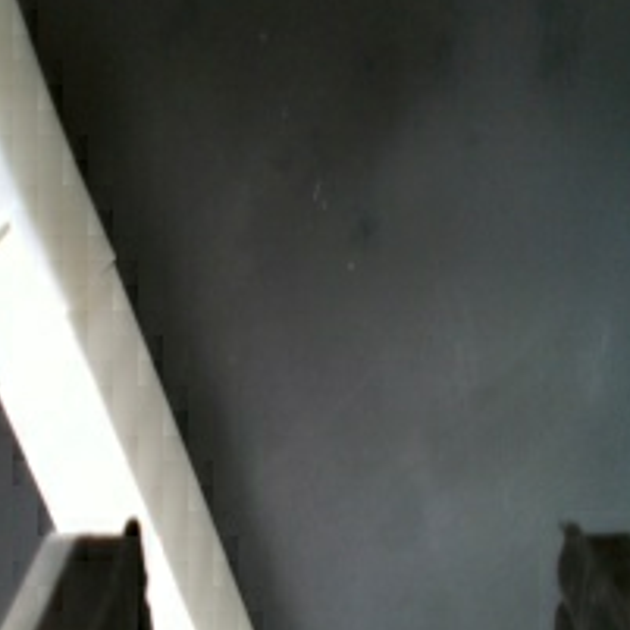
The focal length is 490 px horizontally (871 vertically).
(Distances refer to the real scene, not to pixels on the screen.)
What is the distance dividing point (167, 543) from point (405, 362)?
0.243 ft

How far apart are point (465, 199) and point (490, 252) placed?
0.012m

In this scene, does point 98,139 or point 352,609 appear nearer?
point 98,139

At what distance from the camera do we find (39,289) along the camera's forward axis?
11.3cm

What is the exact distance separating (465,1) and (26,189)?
113 mm

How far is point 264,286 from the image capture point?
145mm

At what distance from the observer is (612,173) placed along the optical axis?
0.473 feet

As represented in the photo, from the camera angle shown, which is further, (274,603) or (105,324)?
(274,603)

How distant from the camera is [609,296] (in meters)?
0.150

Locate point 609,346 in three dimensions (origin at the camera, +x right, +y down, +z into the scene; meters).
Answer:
(0.091, 0.005, 0.153)

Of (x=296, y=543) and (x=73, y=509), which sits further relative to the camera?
(x=296, y=543)

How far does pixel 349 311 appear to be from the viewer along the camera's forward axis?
0.485ft

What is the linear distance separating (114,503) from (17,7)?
7.7cm

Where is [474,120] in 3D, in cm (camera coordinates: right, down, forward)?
(4.5, -3.1, 14.0)

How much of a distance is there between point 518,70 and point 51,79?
0.420 ft

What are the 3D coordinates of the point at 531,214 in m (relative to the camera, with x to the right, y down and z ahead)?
(0.063, -0.017, 0.145)

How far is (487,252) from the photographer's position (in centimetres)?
14.6

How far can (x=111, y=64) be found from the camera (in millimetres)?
134

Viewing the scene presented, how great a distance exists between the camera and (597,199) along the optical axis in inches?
5.72

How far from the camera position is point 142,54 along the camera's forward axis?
0.134 meters
